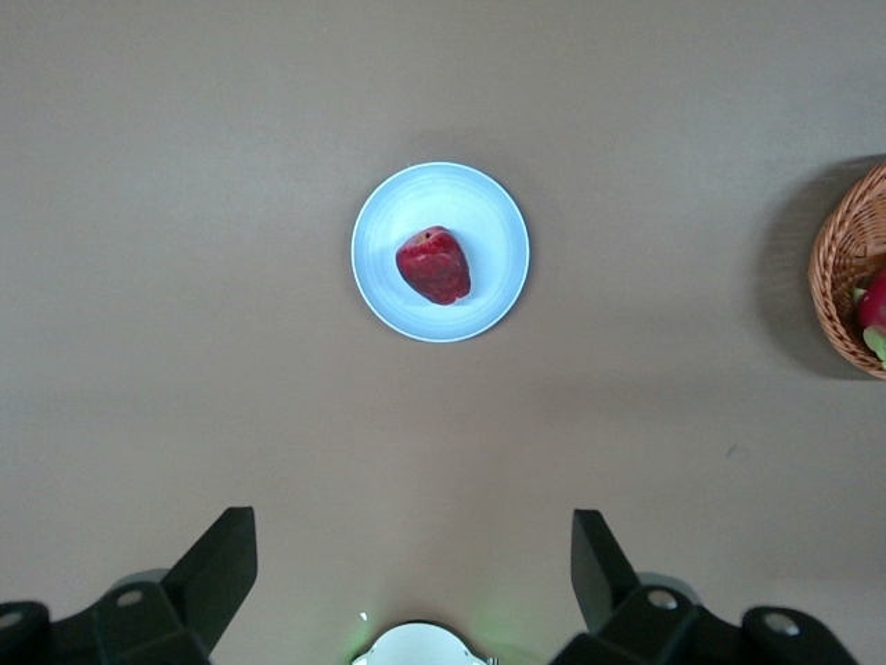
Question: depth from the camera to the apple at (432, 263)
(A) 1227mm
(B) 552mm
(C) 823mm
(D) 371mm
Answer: B

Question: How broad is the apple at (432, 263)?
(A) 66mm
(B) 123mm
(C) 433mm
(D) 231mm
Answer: A

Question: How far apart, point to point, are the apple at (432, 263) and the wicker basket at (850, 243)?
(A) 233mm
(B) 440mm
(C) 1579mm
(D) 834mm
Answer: B

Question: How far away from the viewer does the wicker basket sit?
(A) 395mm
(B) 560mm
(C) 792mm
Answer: B

